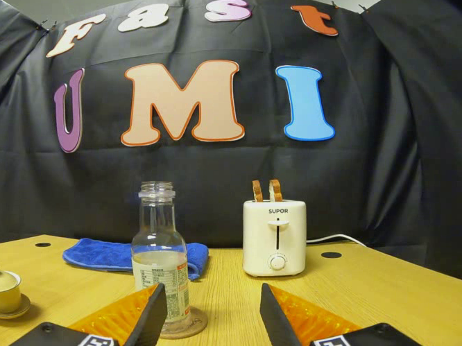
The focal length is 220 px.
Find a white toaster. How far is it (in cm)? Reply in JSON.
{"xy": [275, 236], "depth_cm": 40.6}
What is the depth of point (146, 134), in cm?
65.6
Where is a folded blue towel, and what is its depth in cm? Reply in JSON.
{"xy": [107, 254], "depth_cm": 47.5}
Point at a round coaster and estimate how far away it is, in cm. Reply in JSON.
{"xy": [193, 325], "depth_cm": 23.9}
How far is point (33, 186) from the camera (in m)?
0.71
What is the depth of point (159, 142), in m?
0.66
